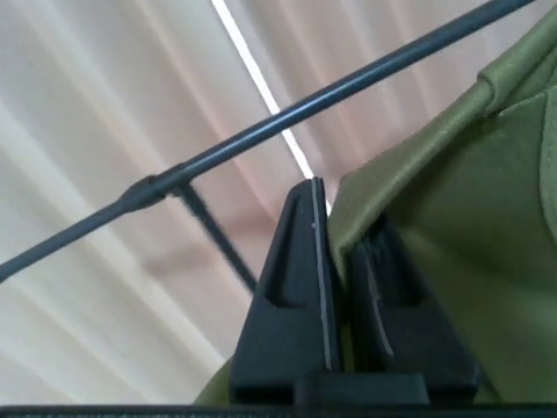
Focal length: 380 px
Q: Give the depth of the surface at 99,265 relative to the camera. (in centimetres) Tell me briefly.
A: 85.0 cm or so.
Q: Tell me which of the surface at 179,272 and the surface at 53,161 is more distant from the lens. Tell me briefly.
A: It would be the surface at 179,272.
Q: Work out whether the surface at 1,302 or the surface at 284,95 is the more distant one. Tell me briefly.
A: I'd go with the surface at 1,302.
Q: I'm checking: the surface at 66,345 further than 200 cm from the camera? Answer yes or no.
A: no
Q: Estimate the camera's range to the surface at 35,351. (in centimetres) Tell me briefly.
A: Roughly 94.5 cm from the viewpoint.
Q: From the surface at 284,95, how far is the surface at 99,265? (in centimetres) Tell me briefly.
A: roughly 55.1 cm
